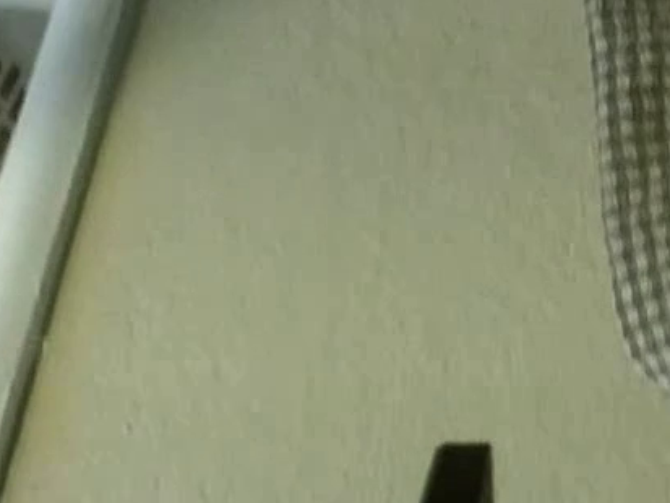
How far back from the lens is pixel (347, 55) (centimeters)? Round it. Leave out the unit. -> 61
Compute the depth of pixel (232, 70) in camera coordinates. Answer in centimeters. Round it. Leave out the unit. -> 63
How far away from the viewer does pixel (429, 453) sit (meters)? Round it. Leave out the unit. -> 0.48
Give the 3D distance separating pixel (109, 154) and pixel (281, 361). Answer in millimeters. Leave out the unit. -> 162
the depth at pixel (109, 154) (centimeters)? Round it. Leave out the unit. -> 63
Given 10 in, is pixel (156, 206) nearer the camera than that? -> no
